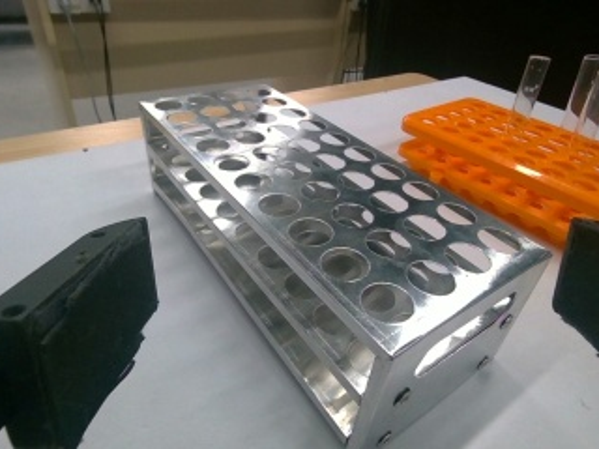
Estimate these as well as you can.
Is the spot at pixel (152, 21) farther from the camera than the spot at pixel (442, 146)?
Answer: yes
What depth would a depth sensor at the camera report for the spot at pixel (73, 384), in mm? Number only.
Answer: 63
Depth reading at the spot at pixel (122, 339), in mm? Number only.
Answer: 76
